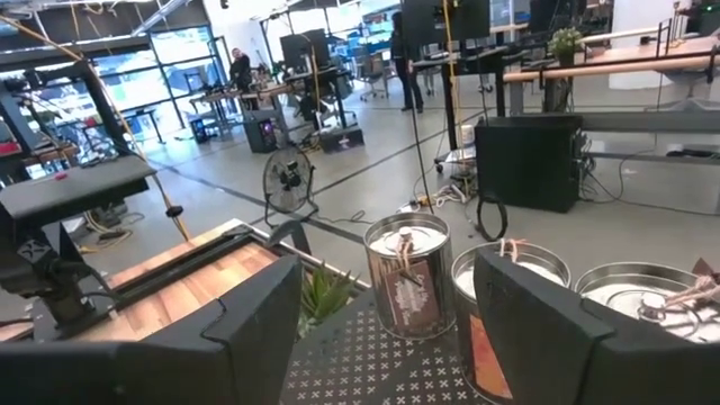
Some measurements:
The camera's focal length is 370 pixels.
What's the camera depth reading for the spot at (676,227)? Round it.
roughly 2.0 m

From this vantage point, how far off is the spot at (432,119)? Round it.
roughly 4.6 m

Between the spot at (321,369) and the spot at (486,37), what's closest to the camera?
the spot at (321,369)

